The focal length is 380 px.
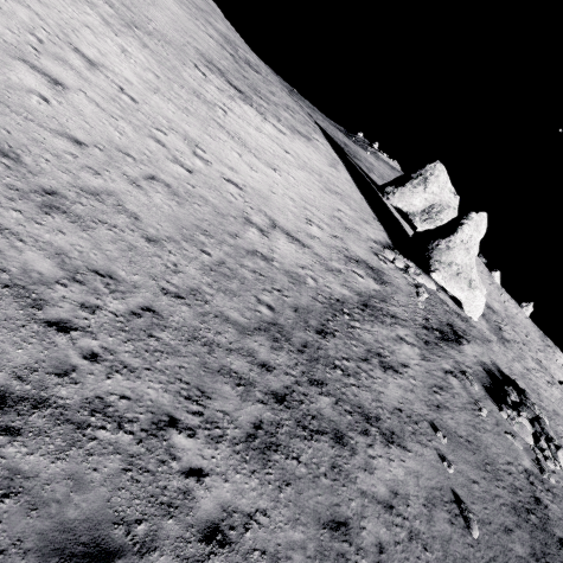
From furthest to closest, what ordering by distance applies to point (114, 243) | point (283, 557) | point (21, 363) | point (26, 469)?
point (114, 243), point (283, 557), point (21, 363), point (26, 469)

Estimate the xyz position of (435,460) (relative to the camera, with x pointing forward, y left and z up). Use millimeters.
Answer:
(14352, -5390, -6213)

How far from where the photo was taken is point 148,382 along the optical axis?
860cm

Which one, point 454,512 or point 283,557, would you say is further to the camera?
point 454,512

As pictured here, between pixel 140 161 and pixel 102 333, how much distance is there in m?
7.60

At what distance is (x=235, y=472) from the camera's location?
8.74 meters

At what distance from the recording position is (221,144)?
19155 mm

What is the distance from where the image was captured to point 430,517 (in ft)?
40.1

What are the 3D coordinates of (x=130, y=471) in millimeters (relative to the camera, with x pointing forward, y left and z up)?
(7155, 2767, -3425)

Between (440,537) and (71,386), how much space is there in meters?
11.1

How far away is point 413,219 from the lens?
125ft

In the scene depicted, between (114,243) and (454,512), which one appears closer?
(114,243)

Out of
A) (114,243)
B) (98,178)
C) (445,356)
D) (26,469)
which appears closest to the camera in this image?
(26,469)

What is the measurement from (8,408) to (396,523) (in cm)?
1005

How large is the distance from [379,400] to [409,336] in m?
6.32

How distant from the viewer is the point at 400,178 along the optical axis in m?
39.7

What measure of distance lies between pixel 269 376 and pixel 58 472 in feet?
20.4

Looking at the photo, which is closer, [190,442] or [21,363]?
[21,363]

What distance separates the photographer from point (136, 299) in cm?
988

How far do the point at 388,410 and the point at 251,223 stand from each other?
9.24 metres

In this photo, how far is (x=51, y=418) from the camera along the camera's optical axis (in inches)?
264

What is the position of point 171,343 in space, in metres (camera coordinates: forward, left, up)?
(9.77, 2.84, -1.53)

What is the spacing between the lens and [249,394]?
10553mm
